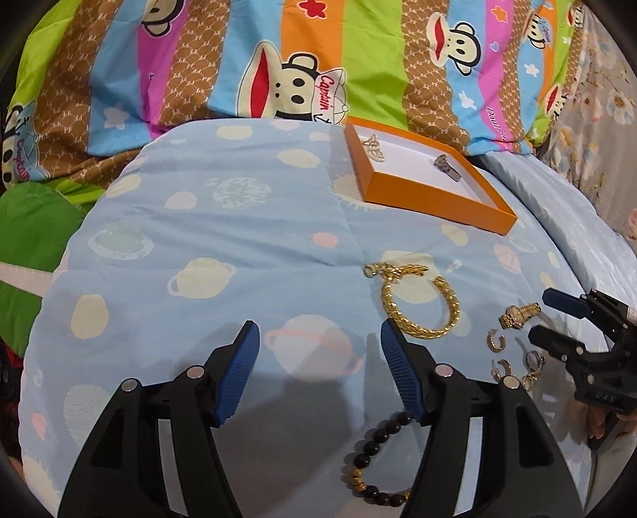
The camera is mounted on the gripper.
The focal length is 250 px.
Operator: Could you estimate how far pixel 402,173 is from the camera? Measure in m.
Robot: 0.293 m.
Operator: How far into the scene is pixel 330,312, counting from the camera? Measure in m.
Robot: 0.143 m.
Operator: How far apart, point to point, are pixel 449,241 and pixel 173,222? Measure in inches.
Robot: 9.6 in.
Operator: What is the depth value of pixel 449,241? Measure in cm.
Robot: 21.0 cm.
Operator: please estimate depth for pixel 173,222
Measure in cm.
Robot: 16.7 cm.
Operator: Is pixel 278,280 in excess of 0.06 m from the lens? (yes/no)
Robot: Yes.
